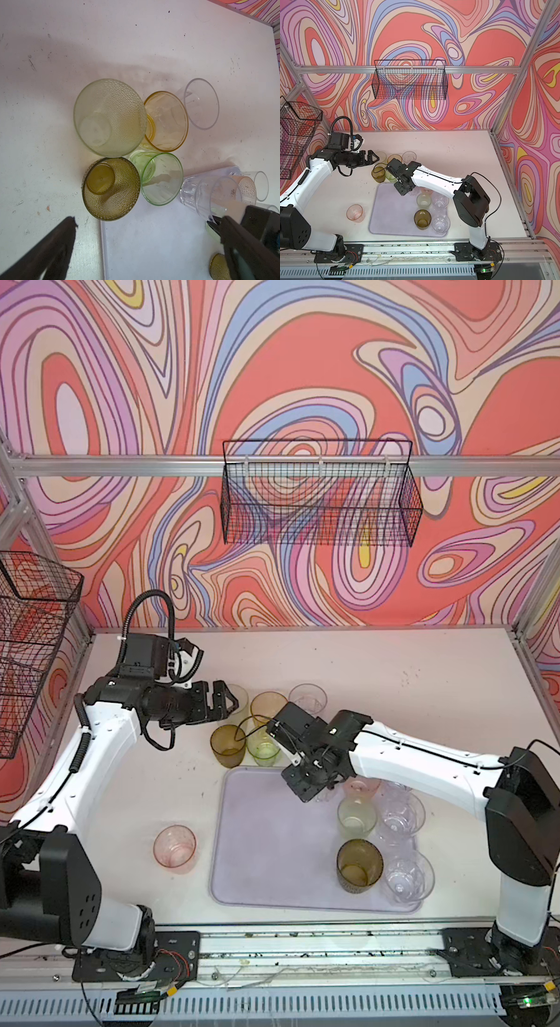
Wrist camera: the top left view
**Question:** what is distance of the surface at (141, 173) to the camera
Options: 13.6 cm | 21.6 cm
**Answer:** 21.6 cm

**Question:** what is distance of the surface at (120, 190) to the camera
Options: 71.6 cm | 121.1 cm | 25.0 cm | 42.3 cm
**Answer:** 25.0 cm

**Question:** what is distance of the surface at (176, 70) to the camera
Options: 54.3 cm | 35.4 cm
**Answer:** 35.4 cm

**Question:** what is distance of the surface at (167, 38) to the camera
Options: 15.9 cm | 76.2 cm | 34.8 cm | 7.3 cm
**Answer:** 34.8 cm

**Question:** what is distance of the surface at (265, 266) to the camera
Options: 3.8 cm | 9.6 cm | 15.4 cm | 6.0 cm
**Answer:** 6.0 cm

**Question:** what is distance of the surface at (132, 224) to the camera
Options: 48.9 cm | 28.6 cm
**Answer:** 28.6 cm

